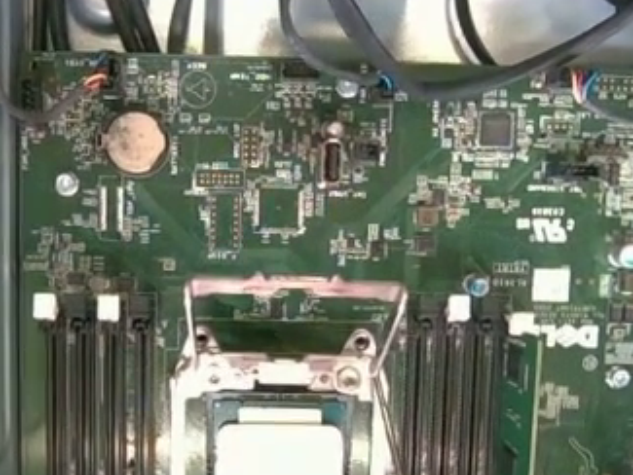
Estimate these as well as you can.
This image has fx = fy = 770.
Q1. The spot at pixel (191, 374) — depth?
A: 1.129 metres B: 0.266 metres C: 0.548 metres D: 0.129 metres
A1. B

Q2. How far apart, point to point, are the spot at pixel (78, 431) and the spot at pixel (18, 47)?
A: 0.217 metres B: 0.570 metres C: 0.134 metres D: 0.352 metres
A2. C

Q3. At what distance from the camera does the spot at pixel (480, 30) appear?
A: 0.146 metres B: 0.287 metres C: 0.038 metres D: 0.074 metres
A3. B

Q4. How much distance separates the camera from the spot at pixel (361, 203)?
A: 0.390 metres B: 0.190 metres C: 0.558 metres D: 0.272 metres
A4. D

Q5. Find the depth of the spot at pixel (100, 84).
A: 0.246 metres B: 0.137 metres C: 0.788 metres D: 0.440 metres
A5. A

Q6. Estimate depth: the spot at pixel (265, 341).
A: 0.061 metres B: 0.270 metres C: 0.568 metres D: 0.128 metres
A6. B

